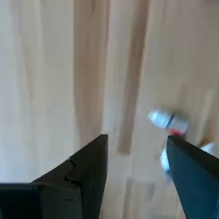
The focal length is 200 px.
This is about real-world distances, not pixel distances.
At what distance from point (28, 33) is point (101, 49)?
0.327ft

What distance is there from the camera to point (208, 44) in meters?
0.201

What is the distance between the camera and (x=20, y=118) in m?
0.310

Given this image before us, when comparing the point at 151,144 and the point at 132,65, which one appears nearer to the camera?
the point at 132,65

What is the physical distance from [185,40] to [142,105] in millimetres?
89

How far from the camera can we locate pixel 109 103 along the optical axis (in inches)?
10.20

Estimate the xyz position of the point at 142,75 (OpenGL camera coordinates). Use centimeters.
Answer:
(3.9, 4.1, -23.4)

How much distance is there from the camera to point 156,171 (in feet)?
0.902

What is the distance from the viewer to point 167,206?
0.952ft

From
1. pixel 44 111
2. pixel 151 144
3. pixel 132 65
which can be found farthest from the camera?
pixel 44 111

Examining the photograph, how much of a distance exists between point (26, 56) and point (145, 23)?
16.2 centimetres

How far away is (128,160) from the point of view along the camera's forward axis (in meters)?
0.282

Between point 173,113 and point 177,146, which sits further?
point 173,113

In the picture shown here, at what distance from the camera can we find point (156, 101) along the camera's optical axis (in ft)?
0.786

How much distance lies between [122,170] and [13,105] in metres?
0.191

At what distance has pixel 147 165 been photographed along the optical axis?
27.5 centimetres

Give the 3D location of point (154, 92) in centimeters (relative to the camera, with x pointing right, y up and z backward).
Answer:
(5.5, 2.1, -23.6)
